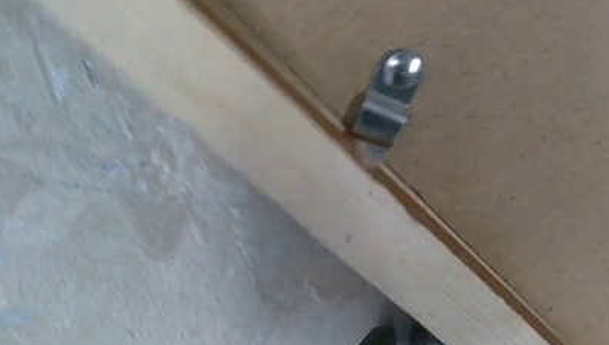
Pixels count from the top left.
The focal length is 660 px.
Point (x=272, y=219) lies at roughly 0.133 m from the camera.
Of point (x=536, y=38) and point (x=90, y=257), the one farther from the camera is point (x=90, y=257).
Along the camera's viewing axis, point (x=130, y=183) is 0.131 m out.
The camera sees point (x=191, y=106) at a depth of 0.121 m.
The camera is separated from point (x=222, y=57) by 0.116 m.
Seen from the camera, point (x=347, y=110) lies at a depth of 0.120 m.
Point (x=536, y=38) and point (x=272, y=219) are 0.061 m apart.
